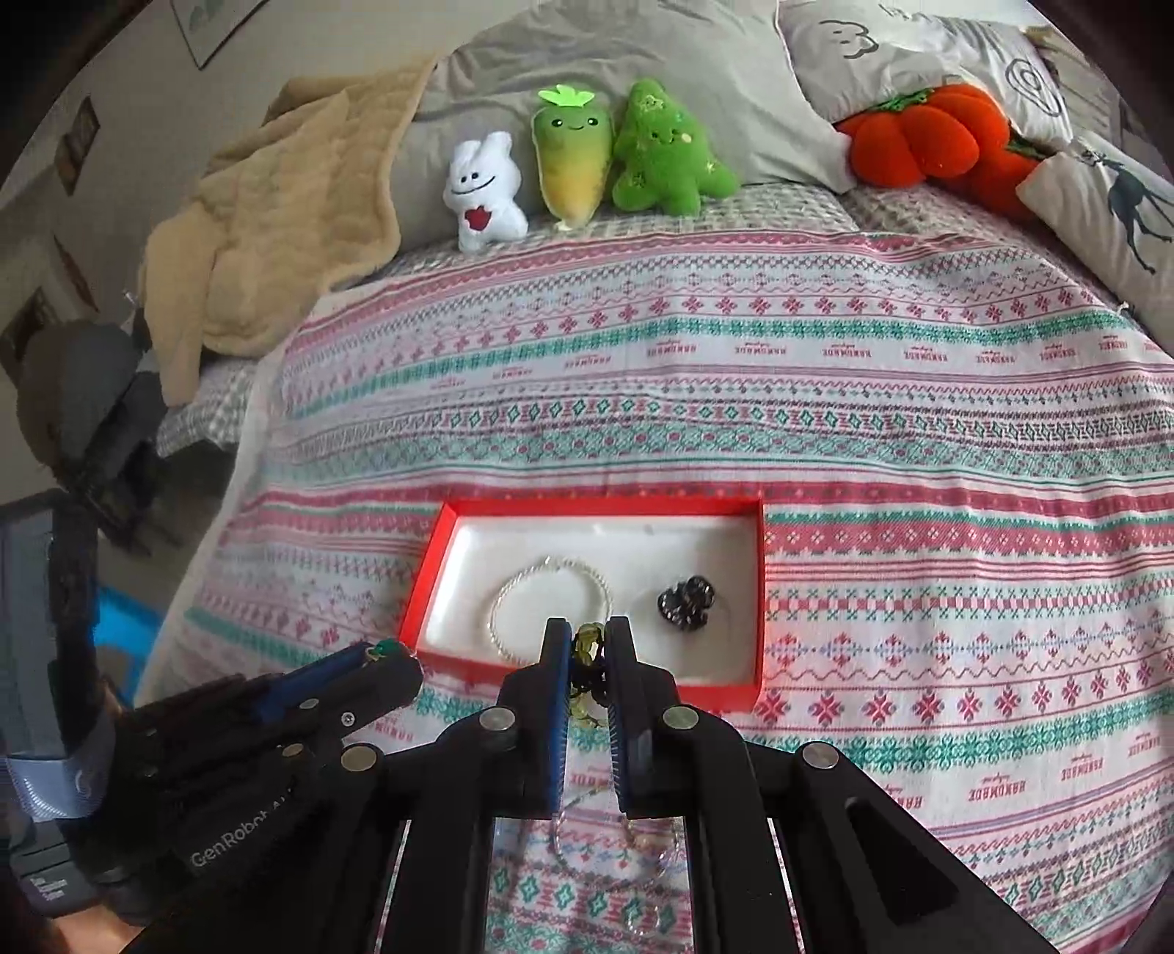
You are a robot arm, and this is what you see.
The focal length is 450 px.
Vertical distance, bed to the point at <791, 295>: 15 mm
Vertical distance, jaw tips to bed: 105 mm
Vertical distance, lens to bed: 231 mm
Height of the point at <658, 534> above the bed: 28 mm
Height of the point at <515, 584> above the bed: 22 mm
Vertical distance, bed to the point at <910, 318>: 17 mm
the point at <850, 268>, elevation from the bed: 28 mm
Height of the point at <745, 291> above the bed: 16 mm
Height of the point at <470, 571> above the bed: 22 mm
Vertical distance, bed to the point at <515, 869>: 0 mm
